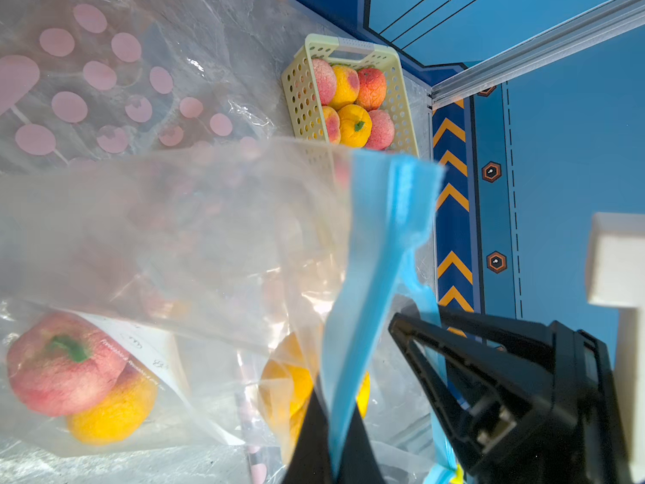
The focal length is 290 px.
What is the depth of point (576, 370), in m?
0.140
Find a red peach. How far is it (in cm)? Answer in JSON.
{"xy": [64, 362], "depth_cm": 24.3}
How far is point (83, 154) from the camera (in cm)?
28.6
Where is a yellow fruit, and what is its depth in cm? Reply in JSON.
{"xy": [104, 424], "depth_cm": 26.0}
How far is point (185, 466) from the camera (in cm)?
32.8
